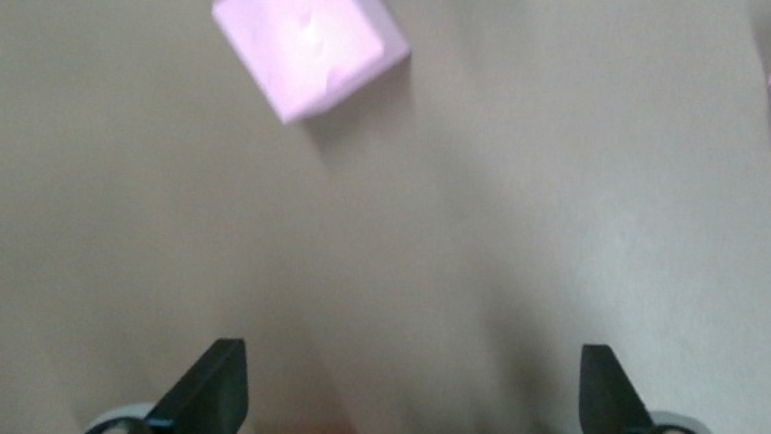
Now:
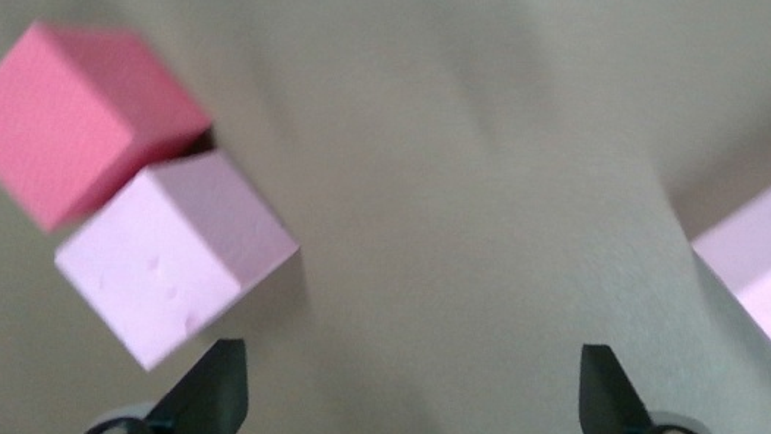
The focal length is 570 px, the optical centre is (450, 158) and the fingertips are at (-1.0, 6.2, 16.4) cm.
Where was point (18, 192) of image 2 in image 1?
out of view
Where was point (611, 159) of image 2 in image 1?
out of view
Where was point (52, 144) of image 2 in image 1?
out of view
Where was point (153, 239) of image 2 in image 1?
out of view
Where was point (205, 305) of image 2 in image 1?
[348, 61]
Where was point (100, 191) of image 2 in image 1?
out of view
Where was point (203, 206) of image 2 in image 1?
out of view
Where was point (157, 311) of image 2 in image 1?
[302, 65]
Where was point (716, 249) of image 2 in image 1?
out of view
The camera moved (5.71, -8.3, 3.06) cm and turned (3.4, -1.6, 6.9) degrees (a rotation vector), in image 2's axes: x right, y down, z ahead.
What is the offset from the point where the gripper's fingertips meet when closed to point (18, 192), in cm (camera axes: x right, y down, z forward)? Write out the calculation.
Same point in image 1: out of view, so can't triangulate
Estimated depth ≈ 23.3 cm
Right of the camera ≈ -17.9 cm
Down from the camera ≈ 1.4 cm
From the fingertips = (right, down, depth) − fingertips = (-17.9, 1.4, 23.3) − (-1.0, 6.2, 16.4) = (-16.9, -4.8, 6.9) cm
Between the fingers? no
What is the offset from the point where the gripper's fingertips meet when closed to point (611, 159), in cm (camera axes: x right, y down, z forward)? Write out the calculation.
Same point in image 1: out of view, so can't triangulate
Estimated depth ≈ 26.0 cm
Right of the camera = (x − centre x) × depth / focal length = (611 − 450) × 26.0 / 570 = 7.3 cm
Down from the camera = (y − centre y) × depth / focal length = (159 − 158) × 26.0 / 570 = 0.0 cm
From the fingertips = (right, down, depth) − fingertips = (7.3, 0.0, 26.0) − (-1.0, 6.2, 16.4) = (8.3, -6.2, 9.6) cm
Between the fingers? no
